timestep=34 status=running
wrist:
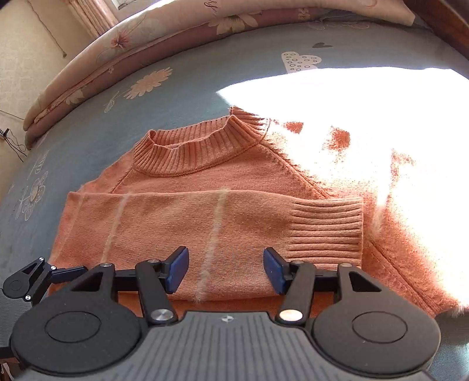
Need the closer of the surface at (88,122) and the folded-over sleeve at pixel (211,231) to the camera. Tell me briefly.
Should be the folded-over sleeve at pixel (211,231).
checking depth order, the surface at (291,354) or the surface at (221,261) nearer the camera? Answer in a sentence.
The surface at (291,354) sits closer.
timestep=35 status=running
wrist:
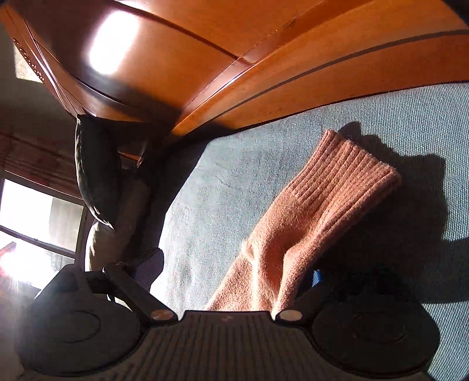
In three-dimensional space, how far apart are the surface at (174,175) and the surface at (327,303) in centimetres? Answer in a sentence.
That's roughly 43.2 cm.
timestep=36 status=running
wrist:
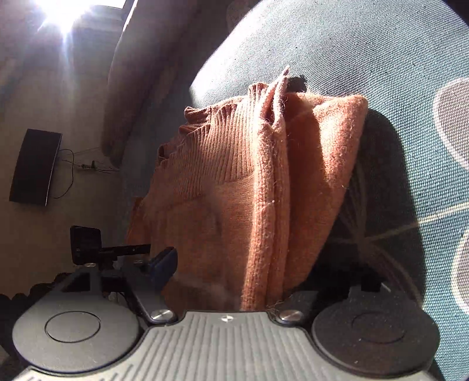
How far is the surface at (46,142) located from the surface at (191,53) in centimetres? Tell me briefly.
Somewhere around 200.9 cm.
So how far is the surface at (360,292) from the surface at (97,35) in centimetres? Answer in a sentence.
My estimate is 271.2 cm.
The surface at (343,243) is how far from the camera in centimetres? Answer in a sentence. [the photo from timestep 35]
I'd estimate 9.7 cm.
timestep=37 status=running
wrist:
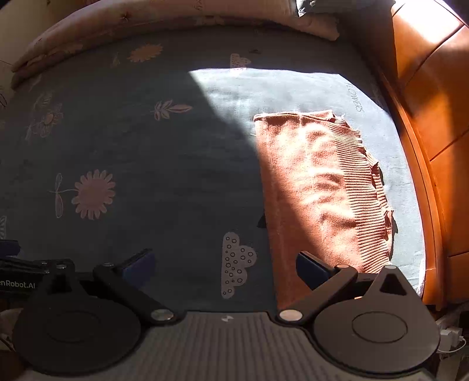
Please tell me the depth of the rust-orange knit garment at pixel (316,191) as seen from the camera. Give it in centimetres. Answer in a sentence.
The camera is 43.6 cm from the rust-orange knit garment at pixel (316,191).
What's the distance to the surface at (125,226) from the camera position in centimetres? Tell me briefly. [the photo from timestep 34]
About 23.7 cm.
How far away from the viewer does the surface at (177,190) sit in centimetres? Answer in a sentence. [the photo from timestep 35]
The depth is 40.8 cm.
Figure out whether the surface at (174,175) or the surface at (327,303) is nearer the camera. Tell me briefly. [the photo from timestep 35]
The surface at (327,303).
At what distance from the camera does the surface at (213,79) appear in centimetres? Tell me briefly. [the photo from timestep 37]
58.6 cm.
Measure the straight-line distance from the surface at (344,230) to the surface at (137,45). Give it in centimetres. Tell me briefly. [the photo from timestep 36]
Somewhere around 76.1 cm.
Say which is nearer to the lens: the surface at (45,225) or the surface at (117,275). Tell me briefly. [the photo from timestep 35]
the surface at (117,275)
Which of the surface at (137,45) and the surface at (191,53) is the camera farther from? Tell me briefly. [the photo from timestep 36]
Looks like the surface at (137,45).
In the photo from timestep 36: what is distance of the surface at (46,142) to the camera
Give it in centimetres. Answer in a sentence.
Its depth is about 152.3 cm.
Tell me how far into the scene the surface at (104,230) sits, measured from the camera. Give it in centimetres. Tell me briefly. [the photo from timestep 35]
70.8 cm or so.
